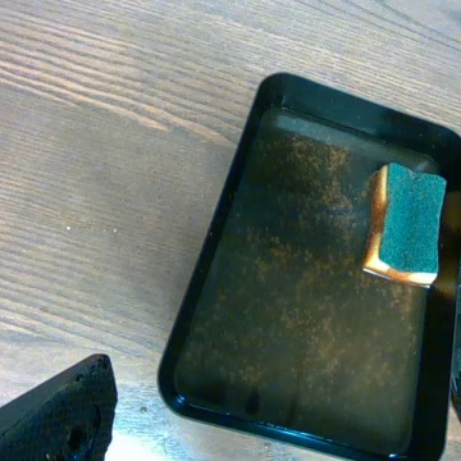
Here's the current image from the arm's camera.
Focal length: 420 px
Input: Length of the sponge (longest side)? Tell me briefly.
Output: Measured along its longest side, the sponge is about 0.092 m.
